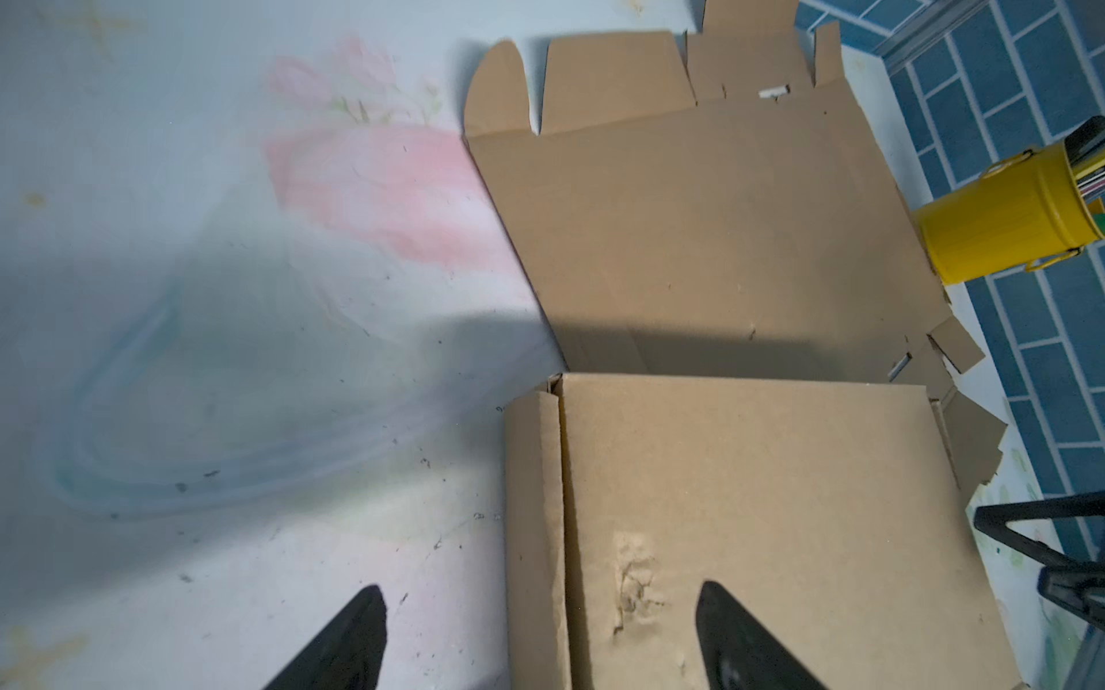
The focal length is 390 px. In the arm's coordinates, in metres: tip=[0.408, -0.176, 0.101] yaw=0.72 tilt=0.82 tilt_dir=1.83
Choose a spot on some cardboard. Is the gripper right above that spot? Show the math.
Cardboard: pixel (780, 490)
Spot straight below the gripper: (446, 549)
Error right in the image ≈ 0.141 m
Error up in the image ≈ 0.023 m
Image right, in the arm's axes = (cos(yaw), sin(yaw)) = (cos(0.72), sin(0.72)) = (0.752, 0.659)
Image up, in the arm's axes = (-sin(yaw), cos(yaw)) = (-0.659, 0.752)
Move = error right × image right + error up × image up = 0.141 × (0.752, 0.659) + 0.023 × (-0.659, 0.752) = (0.091, 0.110) m
Goal = tip + move = (0.408, -0.176) + (0.091, 0.110) = (0.499, -0.066) m
Distance to move = √(0.091² + 0.110²) = 0.143 m
Lined up (within 0.02 m)? 0.143 ≥ 0.02, so no
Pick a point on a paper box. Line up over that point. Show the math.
Paper box: pixel (708, 221)
Spot straight below the gripper: (446, 549)
Error right in the image ≈ 0.186 m
Error up in the image ≈ 0.204 m
Image right, in the arm's axes = (cos(yaw), sin(yaw)) = (cos(0.72), sin(0.72)) = (0.752, 0.659)
Image up, in the arm's axes = (-sin(yaw), cos(yaw)) = (-0.659, 0.752)
Move = error right × image right + error up × image up = 0.186 × (0.752, 0.659) + 0.204 × (-0.659, 0.752) = (0.005, 0.276) m
Goal = tip + move = (0.408, -0.176) + (0.005, 0.276) = (0.413, 0.100) m
Distance to move = √(0.005² + 0.276²) = 0.276 m
Lined up before the move (within 0.02 m)? 0.276 ≥ 0.02, so no
